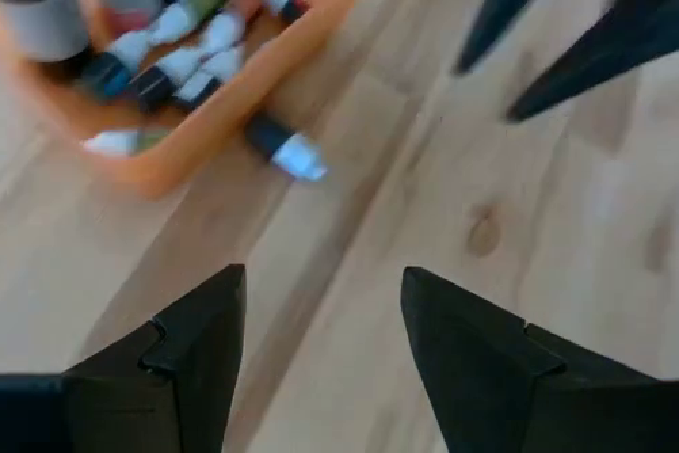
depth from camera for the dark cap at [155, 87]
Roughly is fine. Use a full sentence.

The photo places the dark cap at [155, 87] at a depth of 22 cm.

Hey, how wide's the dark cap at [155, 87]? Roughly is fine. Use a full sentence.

The dark cap at [155, 87] has a width of 2 cm.

